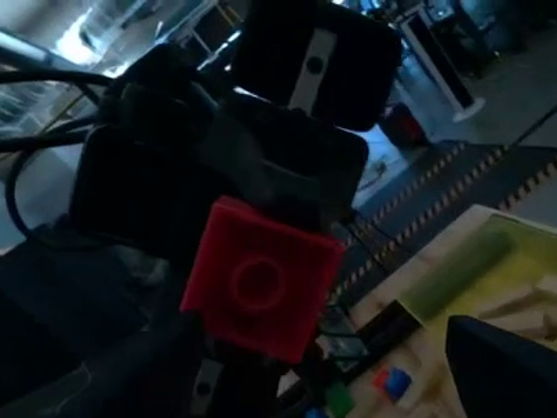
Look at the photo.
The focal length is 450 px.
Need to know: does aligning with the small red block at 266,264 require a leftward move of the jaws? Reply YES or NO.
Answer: YES
